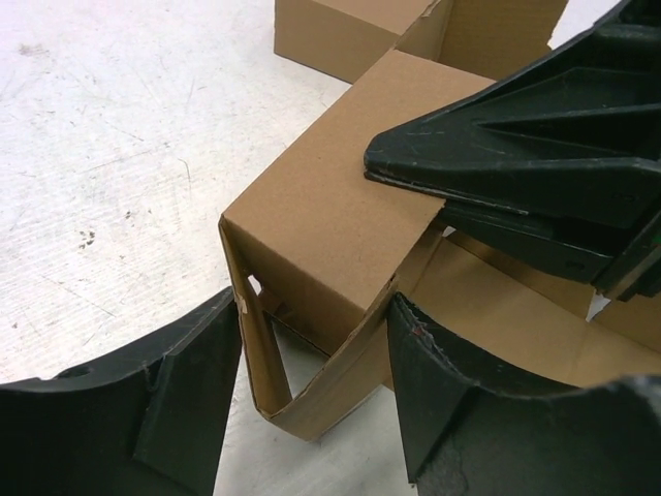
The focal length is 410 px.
- Robot, is the box at (332,240) under 1 cm from your finger tips? True or false?
= false
